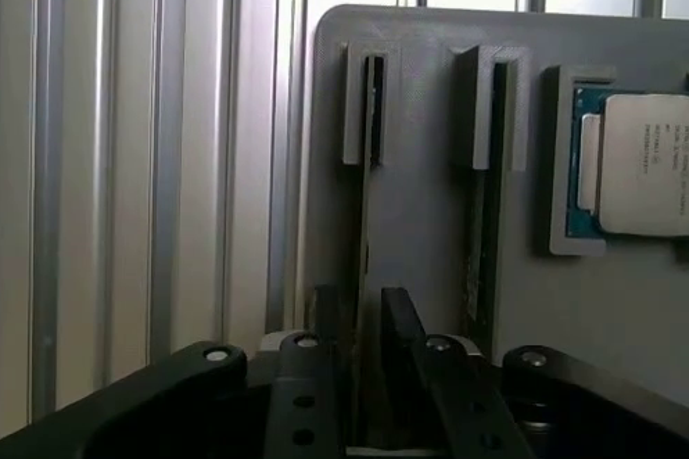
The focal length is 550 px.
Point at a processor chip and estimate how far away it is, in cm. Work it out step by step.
Location: (664, 142)
Endpoints: (659, 234), (667, 94)
Size in pixels = sqrt((667 - 659)^2 + (234 - 94)^2) = 140 px
True size ≈ 4.2 cm
Depth = focal length * true size / size in pixels = 550 * 4.2 / 140 = 16.5 cm
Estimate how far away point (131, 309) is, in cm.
18.3
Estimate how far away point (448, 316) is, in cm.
17.5
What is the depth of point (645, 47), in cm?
17.4
